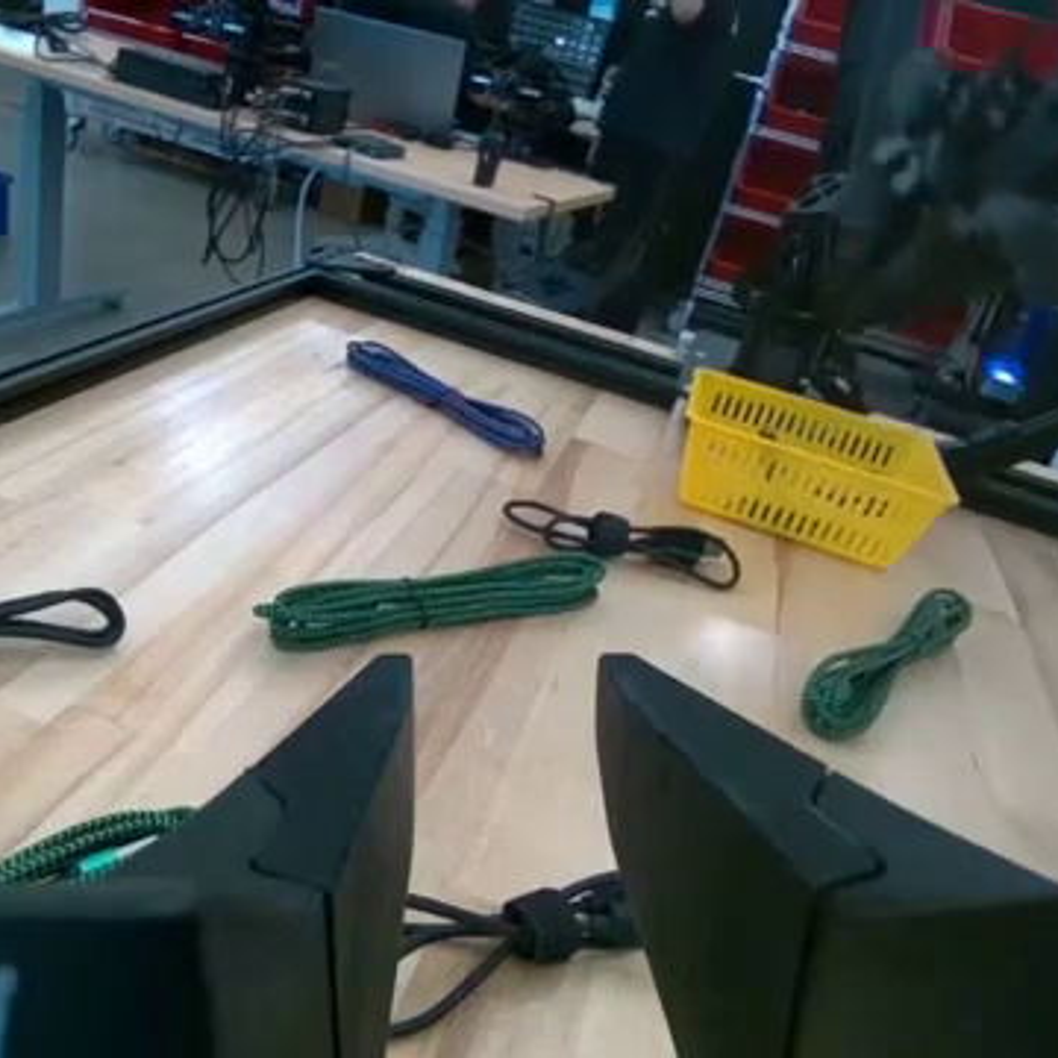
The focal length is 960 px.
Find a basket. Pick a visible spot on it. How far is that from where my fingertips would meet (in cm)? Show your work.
Where the fingertips would meet: pixel (513, 704), depth ≈ 11.0 cm
Basket: pixel (824, 474), depth ≈ 52.9 cm
Ahead = object depth − fingertip depth = 52.9 − 11.0 = 41.9 cm
Right of the fingertips ≈ 21.2 cm
Down from the fingertips ≈ -5.4 cm
Distance = √(ahead² + right² + down²) = √(41.9² + 21.2² + (-5.4)²) = 47.3 cm
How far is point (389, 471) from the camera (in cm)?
52.4
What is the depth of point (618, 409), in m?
0.698
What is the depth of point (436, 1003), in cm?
24.5
